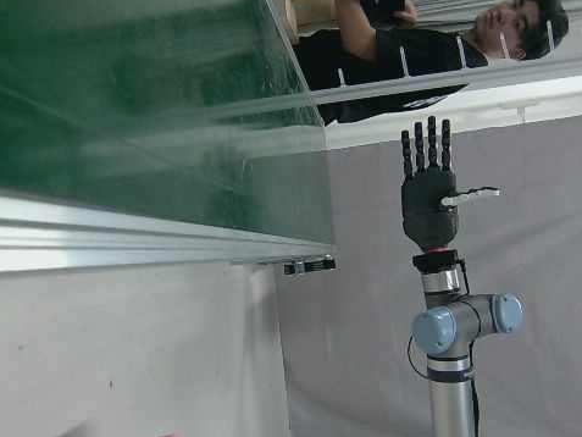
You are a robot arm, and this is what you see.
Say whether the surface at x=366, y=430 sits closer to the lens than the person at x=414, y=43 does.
Yes.

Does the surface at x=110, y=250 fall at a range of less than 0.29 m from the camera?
Yes.

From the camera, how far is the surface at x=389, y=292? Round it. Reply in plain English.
Close to 1.5 m.

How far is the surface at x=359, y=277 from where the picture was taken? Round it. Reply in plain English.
Estimated at 1.5 m.

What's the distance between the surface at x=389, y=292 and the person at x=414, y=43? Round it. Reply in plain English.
Close to 0.8 m.

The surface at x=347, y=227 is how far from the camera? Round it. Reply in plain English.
Roughly 1.5 m from the viewpoint.

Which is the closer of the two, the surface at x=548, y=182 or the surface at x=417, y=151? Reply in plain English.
That's the surface at x=417, y=151.

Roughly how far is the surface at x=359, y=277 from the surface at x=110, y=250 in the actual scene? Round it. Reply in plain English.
Somewhere around 1.3 m.

